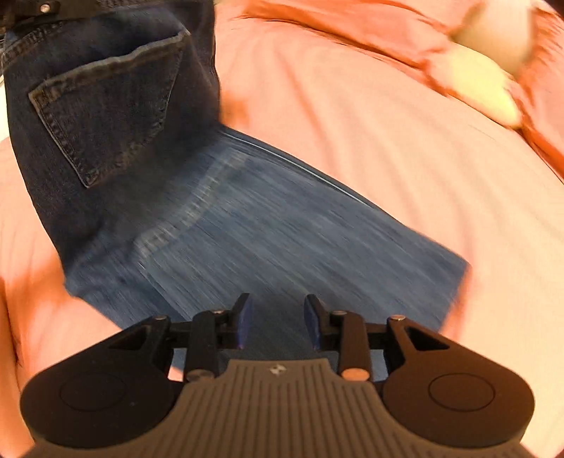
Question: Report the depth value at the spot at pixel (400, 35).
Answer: 37.5 centimetres

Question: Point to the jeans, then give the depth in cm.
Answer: (247, 226), 27.1 centimetres

